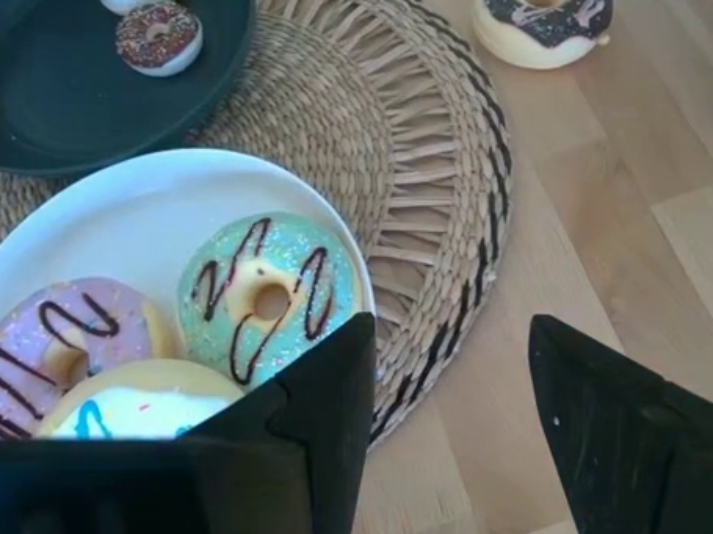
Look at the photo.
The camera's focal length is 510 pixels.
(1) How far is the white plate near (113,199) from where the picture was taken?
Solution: 27.7 cm
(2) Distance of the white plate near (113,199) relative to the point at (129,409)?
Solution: 13.4 cm
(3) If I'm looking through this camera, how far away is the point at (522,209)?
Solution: 26.1 cm
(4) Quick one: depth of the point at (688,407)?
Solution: 6.2 cm
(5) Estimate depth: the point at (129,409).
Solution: 18.3 cm
